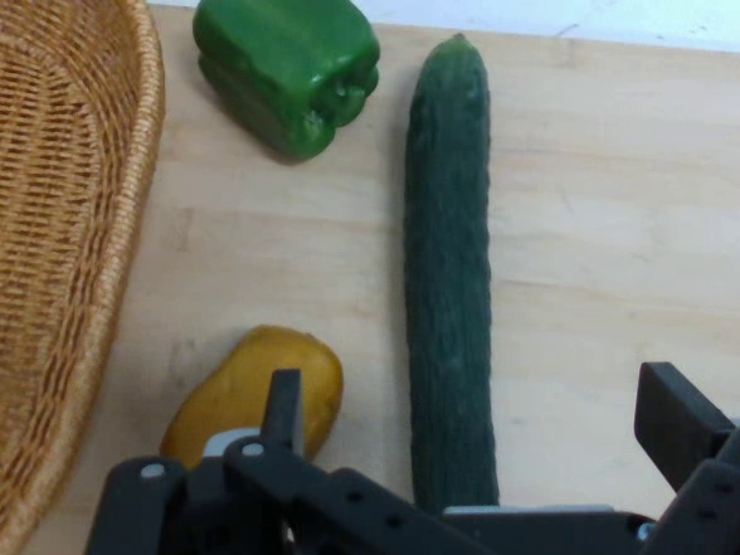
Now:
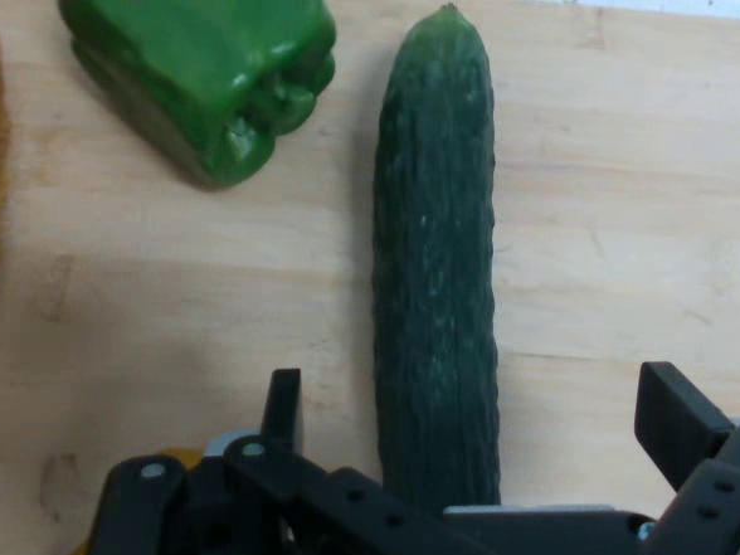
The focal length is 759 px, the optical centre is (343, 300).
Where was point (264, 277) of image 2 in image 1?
[326, 224]
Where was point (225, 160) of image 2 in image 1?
[302, 139]
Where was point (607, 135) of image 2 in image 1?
[576, 129]
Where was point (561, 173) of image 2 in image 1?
[542, 155]
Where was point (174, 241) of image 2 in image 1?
[262, 199]
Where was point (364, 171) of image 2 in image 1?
[398, 153]
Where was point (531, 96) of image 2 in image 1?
[521, 102]
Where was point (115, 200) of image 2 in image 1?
[221, 171]
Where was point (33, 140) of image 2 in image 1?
[165, 129]
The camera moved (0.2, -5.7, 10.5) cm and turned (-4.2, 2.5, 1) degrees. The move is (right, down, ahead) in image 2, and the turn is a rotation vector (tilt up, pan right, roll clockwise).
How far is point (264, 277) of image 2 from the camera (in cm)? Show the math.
In image 1: (326, 224)
Lens distortion: small
Corrected for the turn = (326, 224) rotated by (4.2, -2.5, -1) degrees = (291, 168)
Disparity in y = 168 − 277 = -109 px
Pixels from centre = 168 − 300 = -132 px
Depth = (focal length × move down − pixels from centre × move ahead) ÷ disparity = (759 × (-5.7) − (-132) × 10.5) ÷ (-109) = (-4326.3 − (-1386)) ÷ (-109) = -2940.3 ÷ (-109) = 27.0 cm
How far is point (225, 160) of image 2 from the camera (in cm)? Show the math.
In image 1: (302, 139)
Lens distortion: small
Corrected for the turn = (302, 139) rotated by (4.2, -2.5, -1) degrees = (264, 80)
Disparity in y = 80 − 160 = -80 px
Pixels from centre = 80 − 300 = -220 px
Depth = (focal length × move down − pixels from centre × move ahead) ÷ disparity = (759 × (-5.7) − (-220) × 10.5) ÷ (-80) = (-4326.3 − (-2310)) ÷ (-80) = -2016.3 ÷ (-80) = 25.2 cm
